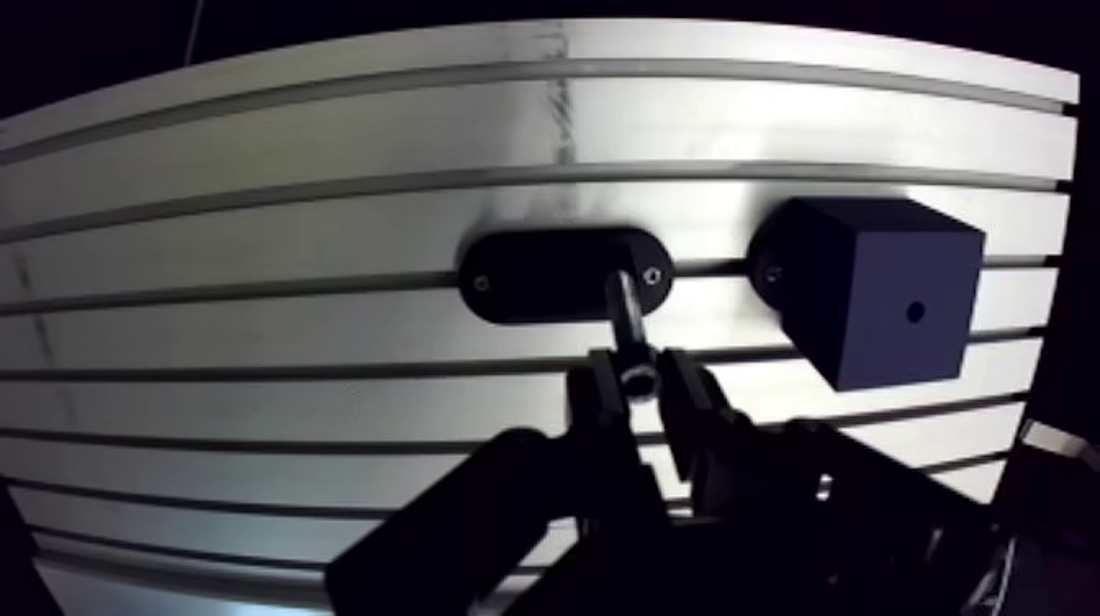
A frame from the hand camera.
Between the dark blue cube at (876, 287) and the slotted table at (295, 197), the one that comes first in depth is the dark blue cube.
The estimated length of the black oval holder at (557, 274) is 106 millimetres.
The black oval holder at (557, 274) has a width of 44 millimetres.
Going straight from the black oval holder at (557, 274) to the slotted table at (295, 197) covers 139 millimetres.
